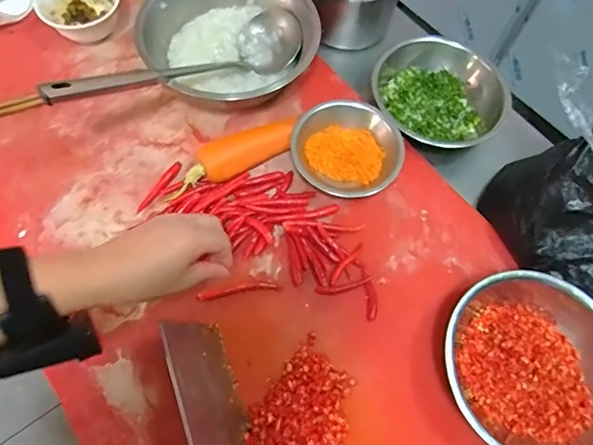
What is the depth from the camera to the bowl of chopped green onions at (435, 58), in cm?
60.1
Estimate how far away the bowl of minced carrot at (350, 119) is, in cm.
55.0
